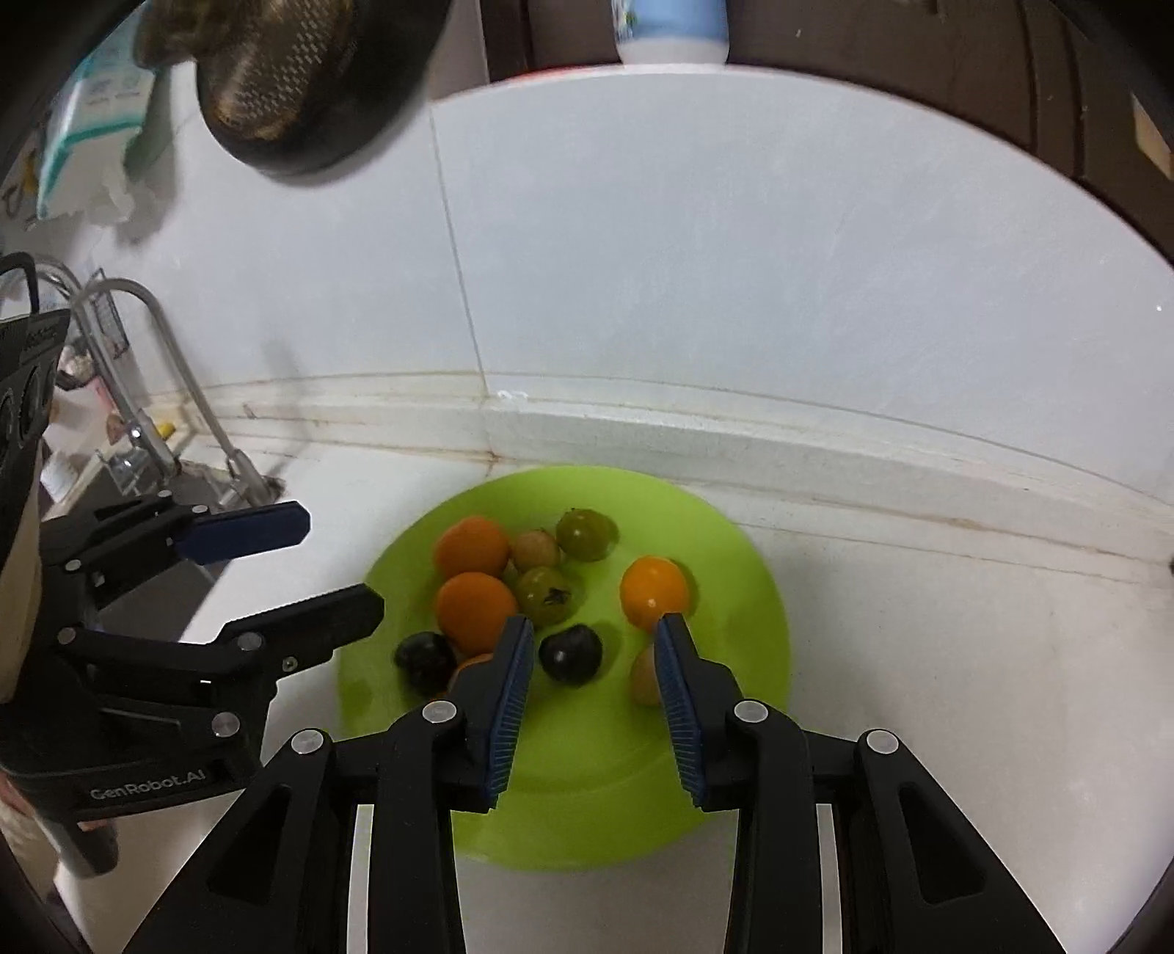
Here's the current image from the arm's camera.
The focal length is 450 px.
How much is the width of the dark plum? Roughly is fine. The dark plum is roughly 3 centimeters across.
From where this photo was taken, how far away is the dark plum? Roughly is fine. The range from the camera to the dark plum is 18 centimeters.
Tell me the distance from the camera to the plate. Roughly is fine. The camera sees the plate at a depth of 14 centimeters.
